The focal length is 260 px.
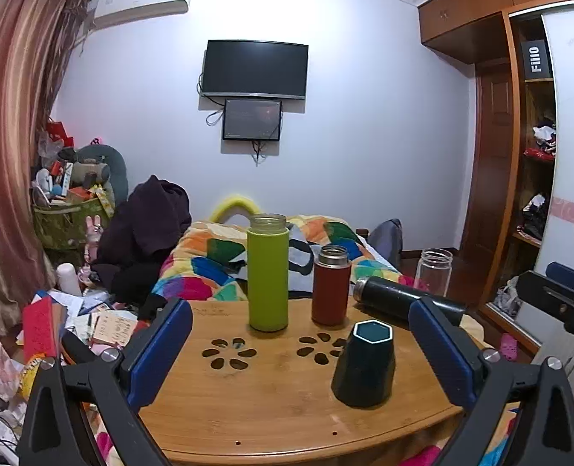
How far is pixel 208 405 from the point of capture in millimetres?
239

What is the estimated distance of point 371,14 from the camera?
60.49 inches

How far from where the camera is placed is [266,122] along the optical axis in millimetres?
1687

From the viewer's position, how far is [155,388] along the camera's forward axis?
73 mm

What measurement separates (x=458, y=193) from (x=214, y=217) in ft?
7.475

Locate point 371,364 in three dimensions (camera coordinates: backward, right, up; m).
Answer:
(-0.233, 0.084, -0.135)

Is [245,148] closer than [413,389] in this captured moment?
No

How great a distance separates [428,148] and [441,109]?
0.427 metres

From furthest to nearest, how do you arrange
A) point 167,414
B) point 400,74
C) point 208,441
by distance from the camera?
1. point 400,74
2. point 167,414
3. point 208,441

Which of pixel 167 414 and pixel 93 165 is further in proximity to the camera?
pixel 93 165

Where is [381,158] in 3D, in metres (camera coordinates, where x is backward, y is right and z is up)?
(-1.956, 0.756, 0.603)

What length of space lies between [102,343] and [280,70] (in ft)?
6.005

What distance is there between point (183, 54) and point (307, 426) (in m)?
2.101

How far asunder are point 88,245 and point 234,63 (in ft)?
4.753

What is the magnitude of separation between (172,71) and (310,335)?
194.0cm

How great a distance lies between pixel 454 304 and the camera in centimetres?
34.4

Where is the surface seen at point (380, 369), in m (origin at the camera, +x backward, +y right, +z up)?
(-0.232, 0.094, -0.143)

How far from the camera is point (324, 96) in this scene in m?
1.736

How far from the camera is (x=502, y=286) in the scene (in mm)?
1278

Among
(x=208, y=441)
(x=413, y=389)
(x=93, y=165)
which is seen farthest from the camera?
(x=93, y=165)

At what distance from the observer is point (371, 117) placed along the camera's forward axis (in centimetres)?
183.6

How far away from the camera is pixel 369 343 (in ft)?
0.771

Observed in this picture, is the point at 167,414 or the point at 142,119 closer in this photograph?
the point at 167,414
